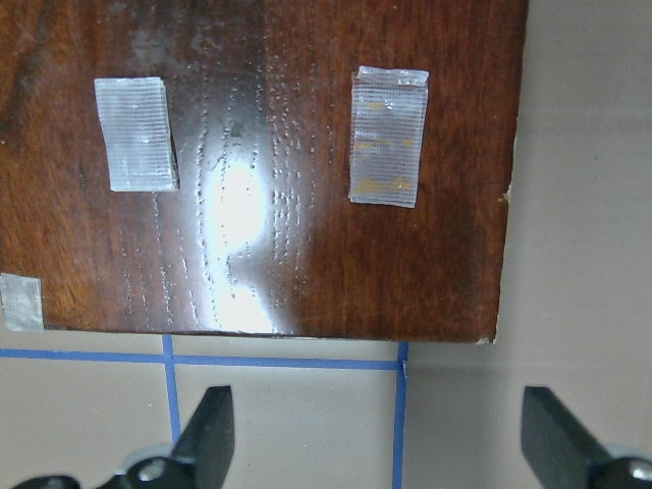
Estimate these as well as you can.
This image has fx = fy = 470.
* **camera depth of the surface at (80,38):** 8.3 in
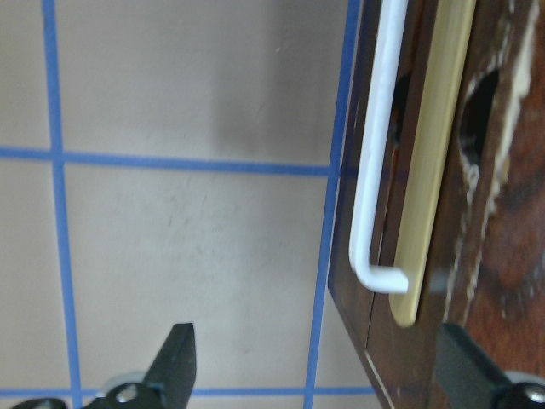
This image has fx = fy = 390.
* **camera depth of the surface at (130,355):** 16.0 in
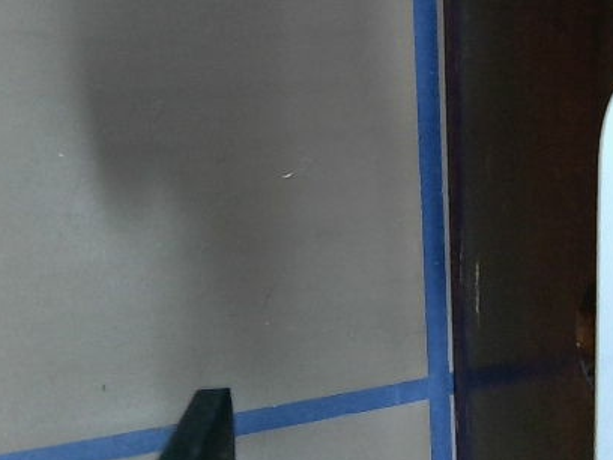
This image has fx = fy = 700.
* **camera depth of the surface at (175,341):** 10.8 in
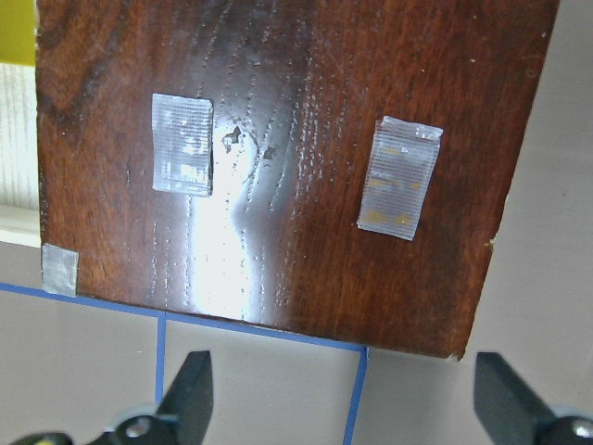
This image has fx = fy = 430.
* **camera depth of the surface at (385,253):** 9.2 in
